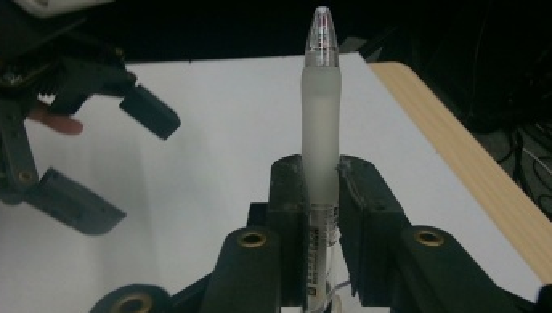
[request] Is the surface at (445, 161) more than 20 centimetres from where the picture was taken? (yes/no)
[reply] Yes
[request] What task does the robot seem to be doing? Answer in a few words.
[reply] Gripping and holding up a pen
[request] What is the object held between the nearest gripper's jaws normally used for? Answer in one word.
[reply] Writing
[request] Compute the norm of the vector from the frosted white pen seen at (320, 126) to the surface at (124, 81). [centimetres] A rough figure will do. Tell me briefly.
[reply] Estimated: 20 centimetres.
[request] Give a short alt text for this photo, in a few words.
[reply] Pen held upright between dark gripper jaws
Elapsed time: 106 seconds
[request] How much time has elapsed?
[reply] The elapsed time is 106 seconds.
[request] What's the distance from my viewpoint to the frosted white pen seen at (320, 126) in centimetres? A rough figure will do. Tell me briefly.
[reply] About 9 centimetres.
